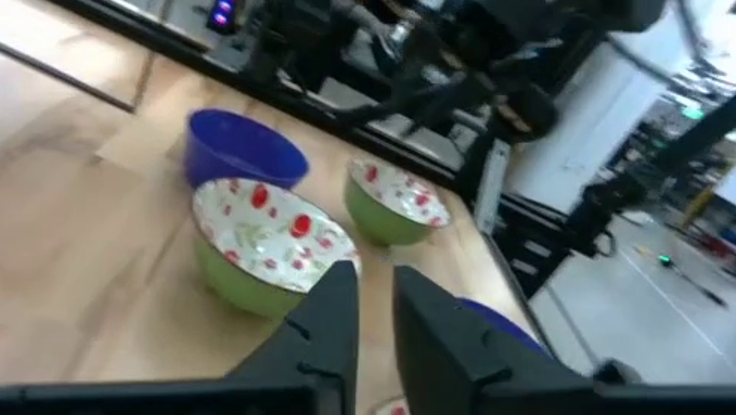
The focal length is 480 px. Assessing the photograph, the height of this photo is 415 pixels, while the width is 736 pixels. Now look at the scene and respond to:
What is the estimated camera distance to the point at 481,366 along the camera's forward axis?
6.5 centimetres

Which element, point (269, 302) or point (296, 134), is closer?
point (269, 302)

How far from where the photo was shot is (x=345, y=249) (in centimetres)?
34.5

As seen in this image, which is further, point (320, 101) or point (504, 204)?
point (504, 204)

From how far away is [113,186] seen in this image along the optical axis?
0.349 m

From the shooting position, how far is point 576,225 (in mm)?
841

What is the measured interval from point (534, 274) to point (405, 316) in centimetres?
80.6

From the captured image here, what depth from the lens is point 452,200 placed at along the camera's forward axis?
0.724 metres

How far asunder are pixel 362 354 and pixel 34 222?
0.228 m

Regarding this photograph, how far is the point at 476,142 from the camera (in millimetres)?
762

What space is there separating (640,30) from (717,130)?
1.511 feet

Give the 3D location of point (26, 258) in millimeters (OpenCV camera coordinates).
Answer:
(-194, 29, 258)

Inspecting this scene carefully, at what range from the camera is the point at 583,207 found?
2.738 feet

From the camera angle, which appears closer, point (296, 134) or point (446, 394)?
point (446, 394)

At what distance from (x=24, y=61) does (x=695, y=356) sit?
11.887 ft

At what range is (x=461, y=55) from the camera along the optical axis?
1.216 feet

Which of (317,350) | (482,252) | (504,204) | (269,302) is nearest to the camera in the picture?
(317,350)

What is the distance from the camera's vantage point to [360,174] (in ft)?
1.701

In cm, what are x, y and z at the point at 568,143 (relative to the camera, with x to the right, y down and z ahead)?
(136.0, -43.6, 336.3)

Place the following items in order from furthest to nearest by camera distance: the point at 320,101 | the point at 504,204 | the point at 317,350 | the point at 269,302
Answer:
the point at 504,204
the point at 320,101
the point at 269,302
the point at 317,350

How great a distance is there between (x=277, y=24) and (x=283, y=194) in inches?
14.78

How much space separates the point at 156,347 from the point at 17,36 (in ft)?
1.344

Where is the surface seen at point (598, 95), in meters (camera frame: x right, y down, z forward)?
(1.497, -0.728, 3.225)
